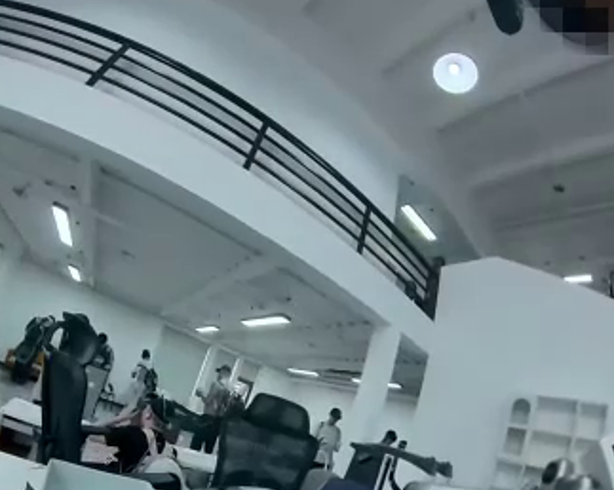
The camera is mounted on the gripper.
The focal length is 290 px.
> How far is the spot at pixel <200, 221> from me, looking through this camera?
The camera is 8.8 feet from the spot at pixel <200, 221>.
> How far is the spot at pixel <392, 337> from me, looking through this camera?
The camera is 10.2 feet from the spot at pixel <392, 337>.
> How far is the spot at pixel <151, 107> from me, looking through this camera?
The camera is 7.3 feet from the spot at pixel <151, 107>.
> How far is the spot at pixel <470, 359> from me, looking through this camera?
The camera is 10.2 feet from the spot at pixel <470, 359>.
> How far is the spot at pixel <160, 247> from me, looking through this camera?
The camera is 10.9 feet from the spot at pixel <160, 247>.
> How far is the spot at pixel <441, 282> from me, looking through this camera?
The camera is 13.4 feet from the spot at pixel <441, 282>.
> What is the distance between the camera and the spot at pixel <255, 95>?
Looks like 9.9 feet.
